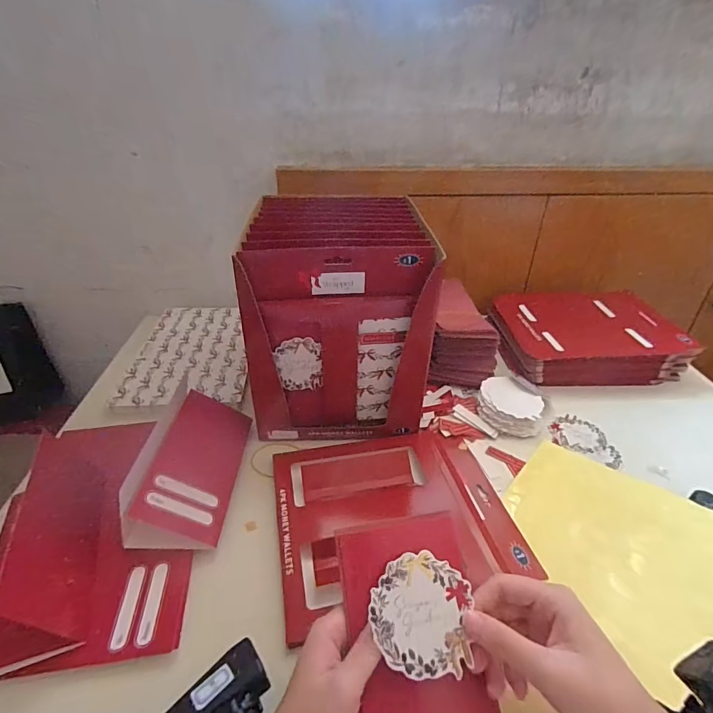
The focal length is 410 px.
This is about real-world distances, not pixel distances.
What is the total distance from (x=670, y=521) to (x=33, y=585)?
1.991ft

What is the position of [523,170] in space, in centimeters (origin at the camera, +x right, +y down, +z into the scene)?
(28.4, -31.7, 69.3)

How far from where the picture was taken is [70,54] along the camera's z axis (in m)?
0.55

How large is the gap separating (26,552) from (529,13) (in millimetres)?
869

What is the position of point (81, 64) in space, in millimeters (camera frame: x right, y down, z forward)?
(-376, -400, 556)

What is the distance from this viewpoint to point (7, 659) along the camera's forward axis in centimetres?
31.5

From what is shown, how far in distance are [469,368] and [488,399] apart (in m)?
0.07

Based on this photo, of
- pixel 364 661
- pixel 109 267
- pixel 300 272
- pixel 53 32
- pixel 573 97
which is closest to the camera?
pixel 364 661

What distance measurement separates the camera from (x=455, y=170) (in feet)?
2.24

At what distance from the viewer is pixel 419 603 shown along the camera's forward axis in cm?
27.2

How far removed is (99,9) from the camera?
53.6 centimetres

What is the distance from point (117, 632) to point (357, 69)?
0.73m

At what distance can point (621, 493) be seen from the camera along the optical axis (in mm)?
453

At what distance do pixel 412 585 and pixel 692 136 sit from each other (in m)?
0.86

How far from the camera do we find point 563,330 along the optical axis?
2.139 feet

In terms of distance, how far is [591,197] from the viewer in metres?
0.74

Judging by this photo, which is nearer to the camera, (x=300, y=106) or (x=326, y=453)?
(x=326, y=453)

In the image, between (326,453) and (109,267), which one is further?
(109,267)

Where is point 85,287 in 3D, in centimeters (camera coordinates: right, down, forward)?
(-50.1, -12.7, 75.3)

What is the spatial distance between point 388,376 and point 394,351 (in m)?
0.04

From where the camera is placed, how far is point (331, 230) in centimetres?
47.0

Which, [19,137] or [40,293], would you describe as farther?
[40,293]

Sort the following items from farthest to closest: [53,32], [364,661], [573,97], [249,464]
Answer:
[573,97], [53,32], [249,464], [364,661]
